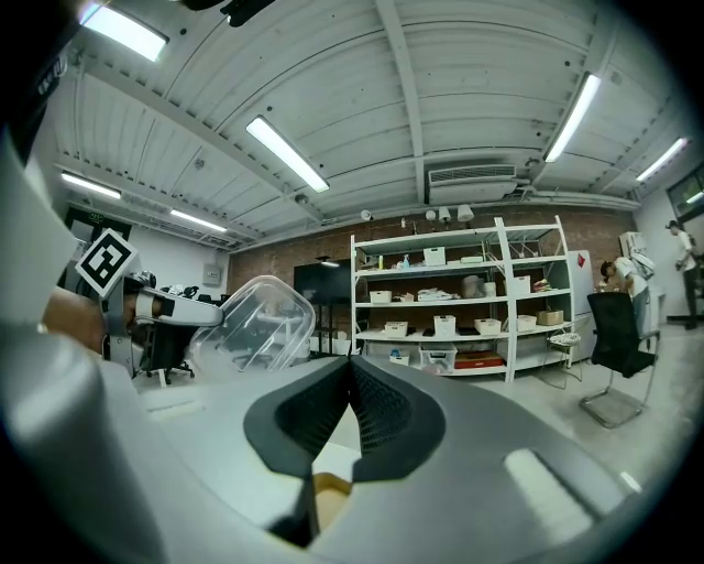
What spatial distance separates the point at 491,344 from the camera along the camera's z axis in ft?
6.72

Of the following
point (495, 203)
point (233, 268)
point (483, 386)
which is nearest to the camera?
point (483, 386)

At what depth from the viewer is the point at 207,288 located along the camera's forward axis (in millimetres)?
4277

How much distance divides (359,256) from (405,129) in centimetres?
195.8

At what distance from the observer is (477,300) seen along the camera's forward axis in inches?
70.18

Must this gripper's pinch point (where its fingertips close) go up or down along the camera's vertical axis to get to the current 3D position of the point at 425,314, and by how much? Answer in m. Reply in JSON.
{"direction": "down", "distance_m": 0.655}

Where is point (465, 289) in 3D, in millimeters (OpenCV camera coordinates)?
(1565, 238, 2000)

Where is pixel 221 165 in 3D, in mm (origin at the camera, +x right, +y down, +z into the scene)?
(-2004, -1638, 1914)

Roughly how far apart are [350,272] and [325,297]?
625 mm

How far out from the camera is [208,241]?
160.22 inches

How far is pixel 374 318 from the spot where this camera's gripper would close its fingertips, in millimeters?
2923

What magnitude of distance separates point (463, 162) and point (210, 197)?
4.64 m

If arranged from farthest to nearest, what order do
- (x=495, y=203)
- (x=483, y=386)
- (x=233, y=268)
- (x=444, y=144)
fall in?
(x=233, y=268) → (x=495, y=203) → (x=444, y=144) → (x=483, y=386)

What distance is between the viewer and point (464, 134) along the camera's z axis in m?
1.55

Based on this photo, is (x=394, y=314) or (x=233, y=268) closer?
(x=394, y=314)

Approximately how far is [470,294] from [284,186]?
3347 millimetres

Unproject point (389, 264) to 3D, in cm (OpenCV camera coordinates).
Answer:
(69.1, -12.3, 291.6)

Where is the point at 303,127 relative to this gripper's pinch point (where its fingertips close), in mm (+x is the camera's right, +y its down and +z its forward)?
(-578, -1806, 1490)

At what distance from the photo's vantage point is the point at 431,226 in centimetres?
278.4

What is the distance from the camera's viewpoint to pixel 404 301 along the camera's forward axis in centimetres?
223.6

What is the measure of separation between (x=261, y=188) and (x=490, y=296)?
405.5cm

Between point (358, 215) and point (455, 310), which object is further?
point (358, 215)

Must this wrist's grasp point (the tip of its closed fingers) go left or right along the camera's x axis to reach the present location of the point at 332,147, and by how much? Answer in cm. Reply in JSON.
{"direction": "left", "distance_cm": 24.4}

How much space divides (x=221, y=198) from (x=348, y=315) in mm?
3484

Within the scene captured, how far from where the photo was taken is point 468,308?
2.31 meters

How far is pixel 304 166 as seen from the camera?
5.996 ft

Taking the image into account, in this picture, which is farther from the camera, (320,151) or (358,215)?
(358,215)
